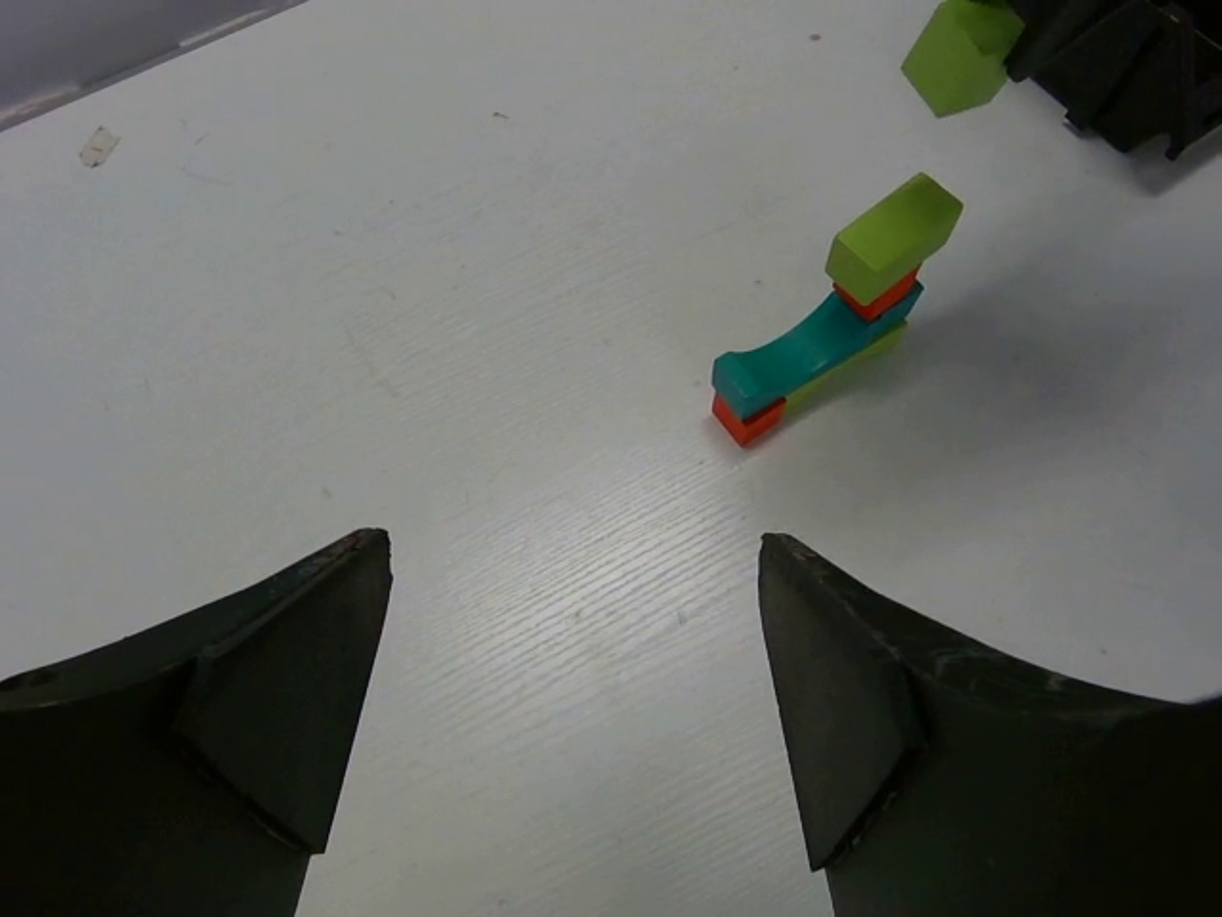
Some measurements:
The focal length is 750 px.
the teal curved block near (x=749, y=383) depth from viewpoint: 34 cm.
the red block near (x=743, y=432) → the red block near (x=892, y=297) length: 9 cm.
